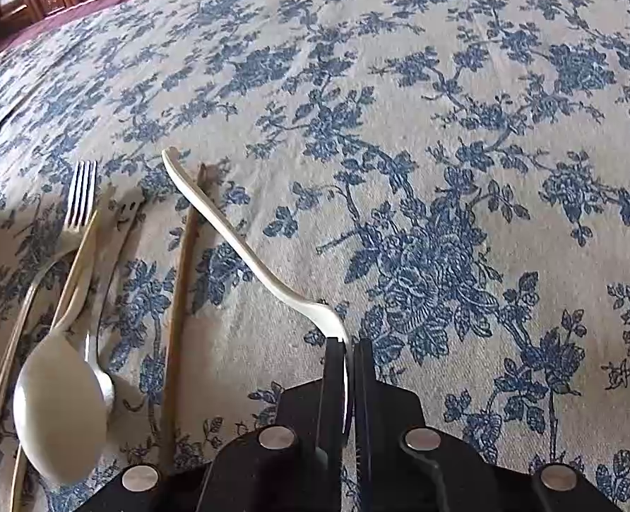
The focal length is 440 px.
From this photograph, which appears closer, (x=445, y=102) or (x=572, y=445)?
(x=572, y=445)

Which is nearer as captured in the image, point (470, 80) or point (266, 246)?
point (266, 246)

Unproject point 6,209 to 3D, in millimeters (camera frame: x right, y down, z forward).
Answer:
(-250, -35, 286)

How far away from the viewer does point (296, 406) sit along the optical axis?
9.7 cm

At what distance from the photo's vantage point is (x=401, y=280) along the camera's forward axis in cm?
17.7

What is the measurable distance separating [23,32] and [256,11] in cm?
146.7

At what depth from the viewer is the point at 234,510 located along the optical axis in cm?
6.3

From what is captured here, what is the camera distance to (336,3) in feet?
1.151

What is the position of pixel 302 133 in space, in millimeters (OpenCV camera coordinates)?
(-8, -71, 245)

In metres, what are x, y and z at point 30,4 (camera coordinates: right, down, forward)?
(-1.140, -0.960, 1.216)

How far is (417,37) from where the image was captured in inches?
11.33

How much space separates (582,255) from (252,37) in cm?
31.1

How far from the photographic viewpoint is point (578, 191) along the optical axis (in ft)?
0.591

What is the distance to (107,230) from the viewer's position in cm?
23.6

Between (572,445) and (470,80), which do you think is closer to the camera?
(572,445)

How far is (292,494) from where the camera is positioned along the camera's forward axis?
0.073 meters

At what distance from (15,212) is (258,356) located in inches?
9.77

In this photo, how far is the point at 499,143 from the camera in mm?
207

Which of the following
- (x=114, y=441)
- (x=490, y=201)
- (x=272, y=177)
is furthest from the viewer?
(x=272, y=177)

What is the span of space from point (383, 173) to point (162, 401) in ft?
0.487

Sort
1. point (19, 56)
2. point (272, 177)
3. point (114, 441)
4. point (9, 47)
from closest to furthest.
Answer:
1. point (114, 441)
2. point (272, 177)
3. point (19, 56)
4. point (9, 47)

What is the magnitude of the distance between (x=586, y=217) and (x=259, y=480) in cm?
17.8

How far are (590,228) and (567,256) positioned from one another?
0.82 inches
